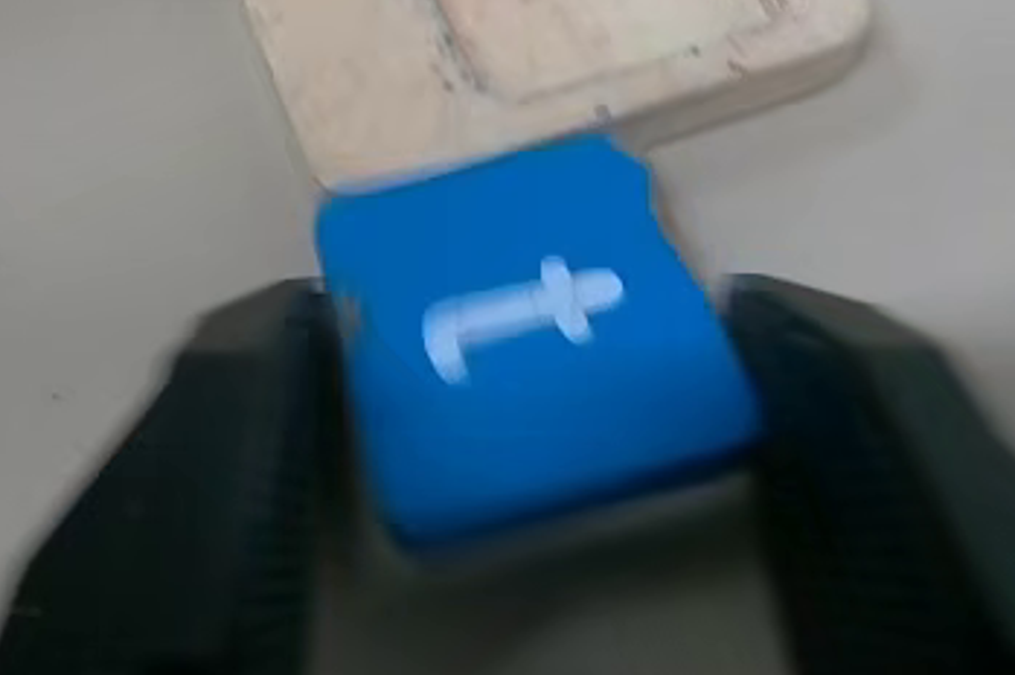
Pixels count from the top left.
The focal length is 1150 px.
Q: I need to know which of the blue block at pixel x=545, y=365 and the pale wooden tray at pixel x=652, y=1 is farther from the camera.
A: The farther one is the pale wooden tray.
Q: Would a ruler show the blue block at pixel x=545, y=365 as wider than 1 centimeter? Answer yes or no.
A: Yes.
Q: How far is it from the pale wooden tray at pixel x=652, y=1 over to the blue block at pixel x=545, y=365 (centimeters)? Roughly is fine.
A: About 5 centimeters apart.
